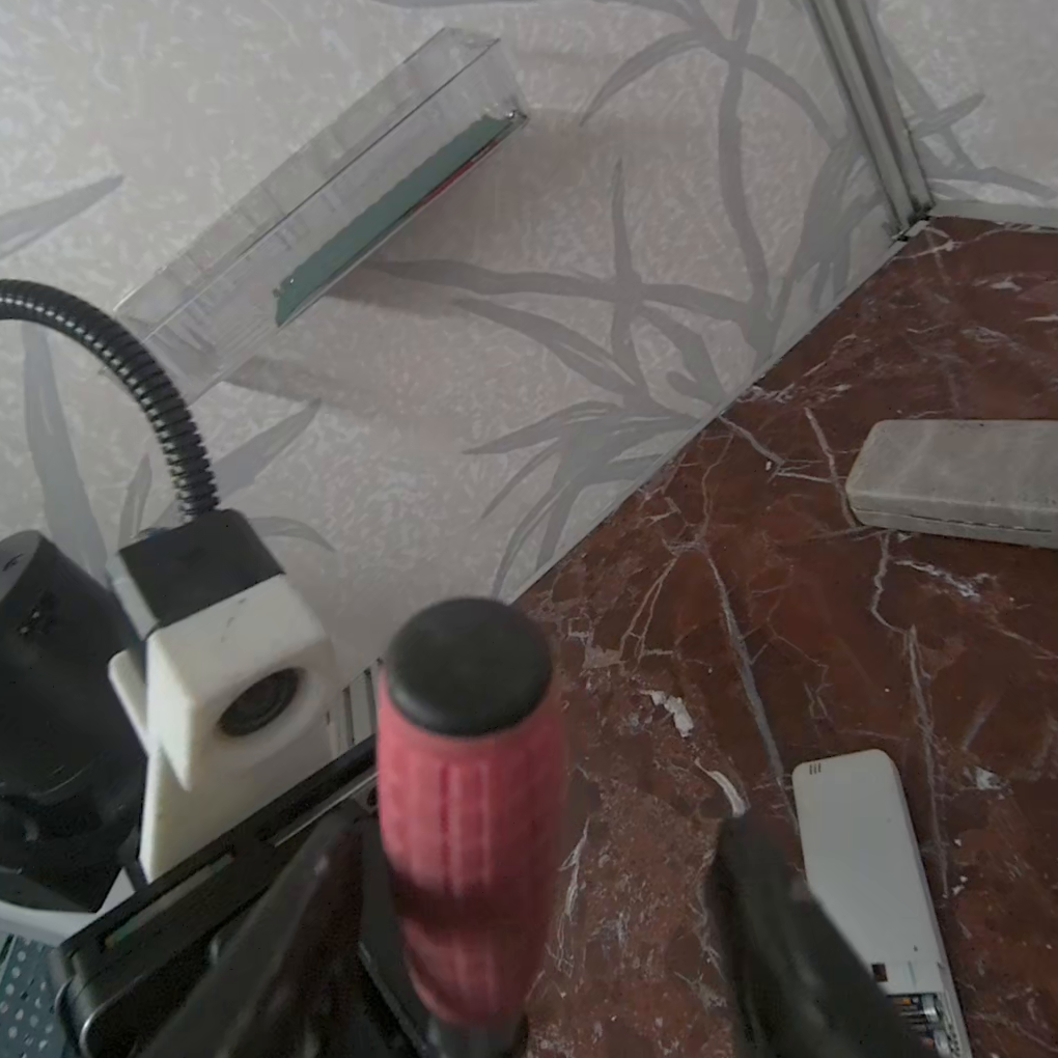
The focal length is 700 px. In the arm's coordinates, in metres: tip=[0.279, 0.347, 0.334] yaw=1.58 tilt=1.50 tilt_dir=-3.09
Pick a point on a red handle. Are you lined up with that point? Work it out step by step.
Red handle: pixel (472, 792)
Spot straight below the gripper: (519, 848)
Offset right in the picture: about 0.010 m, ignoring height (the point only appears left of the landing spot because of the viewpoint)
Offset up in the picture: about -0.008 m, ignoring height (the point only appears above the landing spot because of the viewpoint)
Picture right, in the arm's axes = (cos(yaw), sin(yaw)) = (cos(1.58), sin(1.58)) = (-0.009, 1.000)
Picture up, in the arm's axes = (-sin(yaw), cos(yaw)) = (-1.000, -0.009)
Move = offset right * picture right + offset up * picture up = 0.010 * (-0.009, 1.000) + (-0.008) * (-1.000, -0.009) = (0.008, 0.010) m
New position = tip + move = (0.279, 0.347) + (0.008, 0.010) = (0.287, 0.357) m
Length of the move = sqrt(0.008^2 + 0.010^2) = 0.013 m
Lined up (within 0.02 m)? 0.013 < 0.02, so yes
